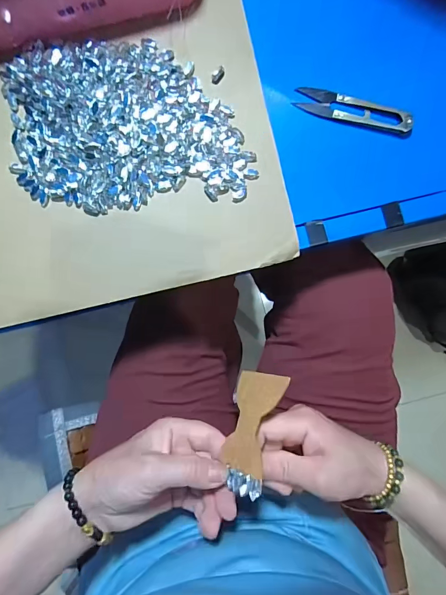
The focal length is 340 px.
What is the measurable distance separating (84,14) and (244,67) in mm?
132

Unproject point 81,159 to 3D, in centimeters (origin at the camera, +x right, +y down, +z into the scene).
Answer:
(-11.5, -11.2, 27.9)

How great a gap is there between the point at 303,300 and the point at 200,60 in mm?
249

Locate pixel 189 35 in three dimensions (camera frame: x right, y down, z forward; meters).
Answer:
(-0.029, -0.223, 0.292)

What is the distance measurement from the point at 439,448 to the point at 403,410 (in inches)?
8.19

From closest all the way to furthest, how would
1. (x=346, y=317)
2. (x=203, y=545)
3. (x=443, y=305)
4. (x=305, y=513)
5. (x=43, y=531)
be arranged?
(x=43, y=531)
(x=203, y=545)
(x=305, y=513)
(x=346, y=317)
(x=443, y=305)

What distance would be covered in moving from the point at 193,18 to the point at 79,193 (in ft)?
0.59

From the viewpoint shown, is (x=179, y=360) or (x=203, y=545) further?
(x=179, y=360)

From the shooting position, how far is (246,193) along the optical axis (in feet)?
0.96

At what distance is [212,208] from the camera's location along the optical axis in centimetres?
29.3

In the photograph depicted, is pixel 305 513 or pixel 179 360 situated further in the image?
pixel 179 360

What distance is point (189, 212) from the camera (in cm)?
29.4

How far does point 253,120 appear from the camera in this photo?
295 mm

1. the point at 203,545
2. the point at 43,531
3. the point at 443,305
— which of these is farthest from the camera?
the point at 443,305

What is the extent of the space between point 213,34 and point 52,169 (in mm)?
180

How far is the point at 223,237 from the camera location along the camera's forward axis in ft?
0.96

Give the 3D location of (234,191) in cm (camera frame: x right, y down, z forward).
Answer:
(1.0, -9.0, 29.1)

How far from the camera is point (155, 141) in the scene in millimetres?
277

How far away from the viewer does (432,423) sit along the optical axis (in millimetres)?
1517

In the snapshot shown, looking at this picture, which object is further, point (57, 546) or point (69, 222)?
point (69, 222)

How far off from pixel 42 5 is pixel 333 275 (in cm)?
34.8

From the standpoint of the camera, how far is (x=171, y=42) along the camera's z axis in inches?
11.41

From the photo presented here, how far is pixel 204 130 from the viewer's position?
286 millimetres
